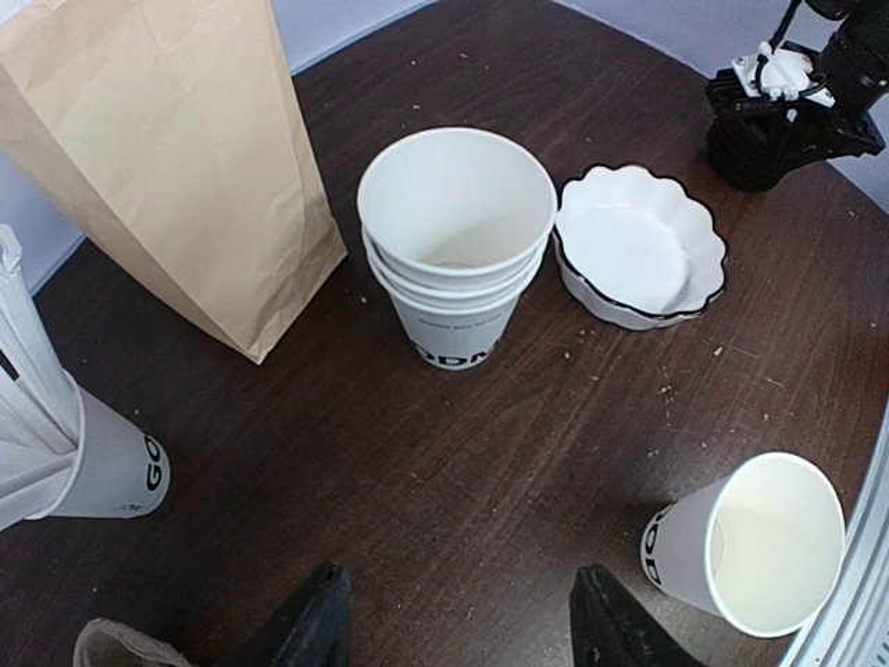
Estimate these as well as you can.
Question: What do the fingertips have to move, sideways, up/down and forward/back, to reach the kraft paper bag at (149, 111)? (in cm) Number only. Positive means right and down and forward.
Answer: (-12.5, -11.3, 10.5)

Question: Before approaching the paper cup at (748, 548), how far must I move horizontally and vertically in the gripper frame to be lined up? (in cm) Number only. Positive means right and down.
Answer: (18.0, 12.5)

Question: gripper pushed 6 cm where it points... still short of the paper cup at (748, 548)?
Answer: yes

